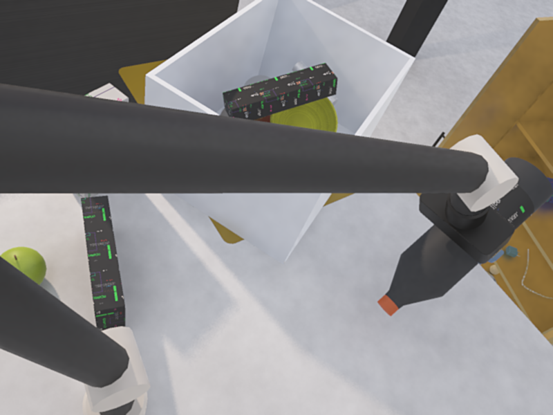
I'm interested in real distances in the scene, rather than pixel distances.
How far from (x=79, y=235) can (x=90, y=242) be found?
4.39 inches

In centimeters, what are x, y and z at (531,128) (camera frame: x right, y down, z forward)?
(93.4, -28.8, 170.6)

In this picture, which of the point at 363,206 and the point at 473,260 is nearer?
the point at 473,260

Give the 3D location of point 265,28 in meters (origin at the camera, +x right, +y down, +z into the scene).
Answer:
(-0.022, -0.364, 0.949)

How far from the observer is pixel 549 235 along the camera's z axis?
1.713 m

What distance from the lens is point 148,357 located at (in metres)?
0.651

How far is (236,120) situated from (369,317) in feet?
1.939

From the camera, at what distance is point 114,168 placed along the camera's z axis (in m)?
0.206

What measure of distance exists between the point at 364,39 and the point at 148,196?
49.8cm

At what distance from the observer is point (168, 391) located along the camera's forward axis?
0.632 m

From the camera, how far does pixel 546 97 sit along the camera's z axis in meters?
1.634

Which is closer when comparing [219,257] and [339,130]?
[219,257]

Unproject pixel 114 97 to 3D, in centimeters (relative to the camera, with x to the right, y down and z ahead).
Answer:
(-23.7, -16.1, 68.0)

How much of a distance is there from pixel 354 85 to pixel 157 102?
44.5 centimetres

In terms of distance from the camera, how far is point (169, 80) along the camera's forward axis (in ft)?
2.344

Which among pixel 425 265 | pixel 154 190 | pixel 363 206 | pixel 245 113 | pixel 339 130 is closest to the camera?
pixel 154 190

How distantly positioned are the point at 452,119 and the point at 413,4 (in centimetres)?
69.3

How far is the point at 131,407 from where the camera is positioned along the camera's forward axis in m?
0.576

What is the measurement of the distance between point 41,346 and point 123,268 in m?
0.415

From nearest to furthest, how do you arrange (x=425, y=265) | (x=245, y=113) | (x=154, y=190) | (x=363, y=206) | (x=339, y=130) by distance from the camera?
(x=154, y=190) → (x=425, y=265) → (x=245, y=113) → (x=363, y=206) → (x=339, y=130)

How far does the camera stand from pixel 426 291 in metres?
0.691

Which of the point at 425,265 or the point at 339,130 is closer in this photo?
the point at 425,265

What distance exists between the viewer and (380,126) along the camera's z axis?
2.548 m
